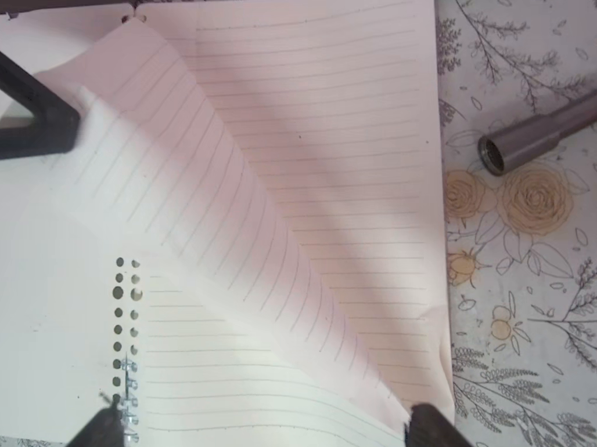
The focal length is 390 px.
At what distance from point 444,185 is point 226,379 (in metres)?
0.16

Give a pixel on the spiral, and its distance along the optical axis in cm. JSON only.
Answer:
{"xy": [129, 388], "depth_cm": 23.4}

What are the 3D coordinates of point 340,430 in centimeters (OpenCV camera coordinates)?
(2.2, 10.7, 22.3)

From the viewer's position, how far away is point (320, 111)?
23.0 centimetres

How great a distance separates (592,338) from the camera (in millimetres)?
218

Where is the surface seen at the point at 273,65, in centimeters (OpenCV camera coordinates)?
(-1.6, -8.9, 23.3)

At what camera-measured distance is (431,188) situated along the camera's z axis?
0.737 ft

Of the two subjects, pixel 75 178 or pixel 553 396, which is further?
pixel 553 396

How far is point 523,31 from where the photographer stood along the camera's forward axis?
0.746 ft

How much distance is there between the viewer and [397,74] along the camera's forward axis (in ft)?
0.74

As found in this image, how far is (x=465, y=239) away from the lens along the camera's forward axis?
8.89 inches

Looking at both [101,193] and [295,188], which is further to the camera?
[295,188]

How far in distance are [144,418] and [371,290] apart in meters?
0.15

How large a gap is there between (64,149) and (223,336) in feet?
0.44

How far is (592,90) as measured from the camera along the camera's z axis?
222 mm

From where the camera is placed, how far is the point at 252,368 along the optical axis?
22.7 cm

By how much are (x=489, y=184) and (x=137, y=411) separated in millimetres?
240
